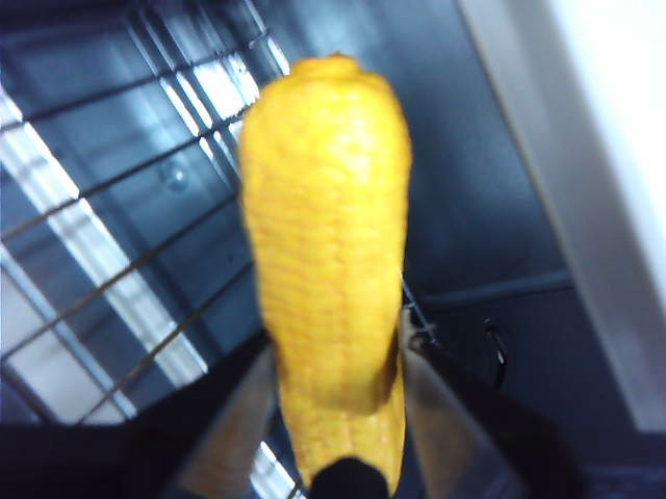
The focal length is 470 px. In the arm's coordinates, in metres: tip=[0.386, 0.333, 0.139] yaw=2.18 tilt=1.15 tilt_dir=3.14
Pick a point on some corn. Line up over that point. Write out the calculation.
Corn: at (328, 251)
Spot straight below the gripper: (340, 338)
Offset right in the image ≈ -0.036 m
Offset up in the image ≈ 0.006 m
Image right, in the arm's axes = (cos(yaw), sin(yaw)) = (cos(2.18), sin(2.18)) = (-0.572, 0.820)
Image up, in the arm's axes = (-sin(yaw), cos(yaw)) = (-0.820, -0.572)
Move = offset right × image right + offset up × image up = -0.036 × (-0.572, 0.820) + 0.006 × (-0.820, -0.572) = (0.016, -0.033) m
Target = tip + move = (0.386, 0.333) + (0.016, -0.033) = (0.402, 0.300) m
Distance to move = √(0.016² + (-0.033)²) = 0.037 m
Lined up before the move (within 0.02 m)? 0.037 ≥ 0.02, so no
